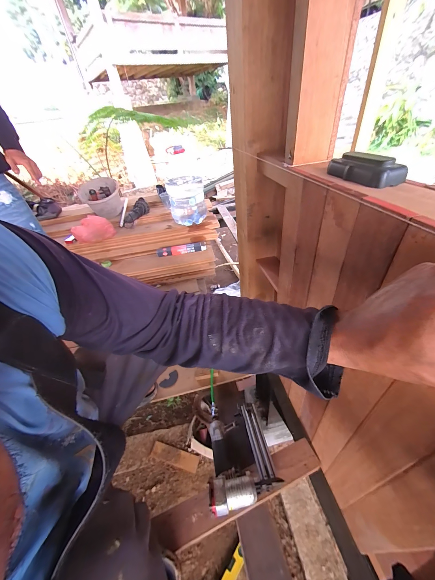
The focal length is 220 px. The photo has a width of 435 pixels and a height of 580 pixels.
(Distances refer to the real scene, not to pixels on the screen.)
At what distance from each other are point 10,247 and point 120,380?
0.346 meters

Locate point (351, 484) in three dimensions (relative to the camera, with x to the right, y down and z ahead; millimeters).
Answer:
(260, 377, 433)

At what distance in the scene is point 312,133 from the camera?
1.273 feet

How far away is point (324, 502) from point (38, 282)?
3.142 feet

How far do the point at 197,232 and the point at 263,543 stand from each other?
1441 mm

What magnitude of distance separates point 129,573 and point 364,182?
0.478m

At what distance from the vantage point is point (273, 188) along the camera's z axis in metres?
0.607

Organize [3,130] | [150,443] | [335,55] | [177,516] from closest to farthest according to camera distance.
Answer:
1. [335,55]
2. [177,516]
3. [3,130]
4. [150,443]

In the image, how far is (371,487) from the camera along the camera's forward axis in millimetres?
364

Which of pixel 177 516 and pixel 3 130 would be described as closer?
pixel 177 516

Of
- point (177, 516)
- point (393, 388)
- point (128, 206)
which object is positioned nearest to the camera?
point (393, 388)

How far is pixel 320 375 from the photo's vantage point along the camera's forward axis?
255mm

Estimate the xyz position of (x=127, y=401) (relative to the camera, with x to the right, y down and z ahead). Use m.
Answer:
(-0.188, 0.234, 0.469)

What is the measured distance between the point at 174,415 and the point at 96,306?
155.8cm

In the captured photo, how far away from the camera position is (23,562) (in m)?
0.149

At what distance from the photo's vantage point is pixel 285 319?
224mm

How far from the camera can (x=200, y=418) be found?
4.342ft

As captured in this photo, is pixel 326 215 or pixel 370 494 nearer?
pixel 326 215

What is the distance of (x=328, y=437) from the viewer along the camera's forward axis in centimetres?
48.3

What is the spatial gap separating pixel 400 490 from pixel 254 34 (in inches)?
31.98

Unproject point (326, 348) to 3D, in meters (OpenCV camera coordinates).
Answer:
(0.095, 0.050, 0.194)

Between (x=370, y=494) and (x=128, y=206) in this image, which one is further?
(x=128, y=206)

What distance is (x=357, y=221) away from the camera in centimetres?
27.6
